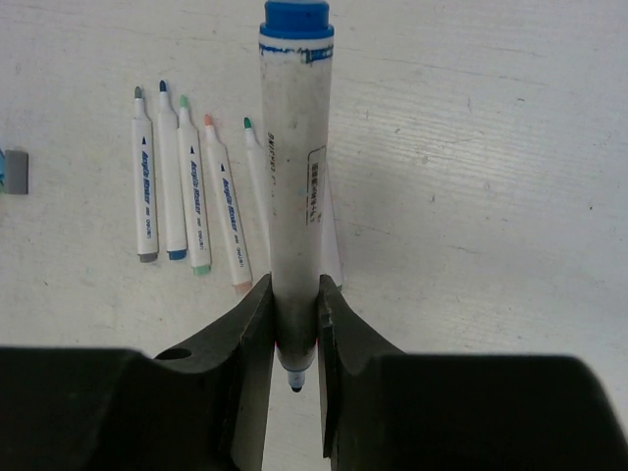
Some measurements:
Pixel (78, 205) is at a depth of 269 mm.
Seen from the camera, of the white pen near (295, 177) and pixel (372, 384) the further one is the white pen near (295, 177).
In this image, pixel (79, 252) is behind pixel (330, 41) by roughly 197 mm.
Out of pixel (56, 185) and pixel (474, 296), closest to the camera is pixel (474, 296).
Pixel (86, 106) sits 255 mm from the camera.
